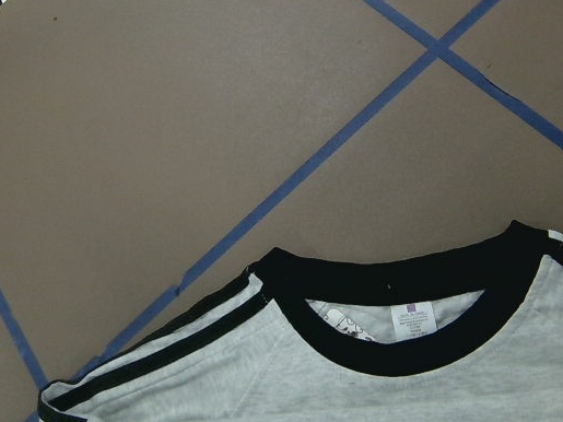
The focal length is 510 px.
- The point at (333, 249) to the point at (71, 88), how far, in mm? Roughly is fine. Return JSON.
- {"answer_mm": 302}
- Which object has the greater depth, the point at (24, 304) or the point at (333, 249)? Return JSON.
- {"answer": "point at (24, 304)"}
- Quick check: how far is the point at (342, 173) from the point at (24, 304), in mm? Roughly is fine. Return JSON.
- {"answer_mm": 279}
- From the viewpoint of this shot, is the point at (185, 92) under 800mm away? Return JSON.
- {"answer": true}
- camera to the point at (71, 88) distance pls
(in mm) Roughly is fine. Return JSON.
- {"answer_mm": 477}
- Estimate how far from the lens the point at (342, 173) is. (in mm) Roughly is fine. Return JSON.
- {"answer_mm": 369}
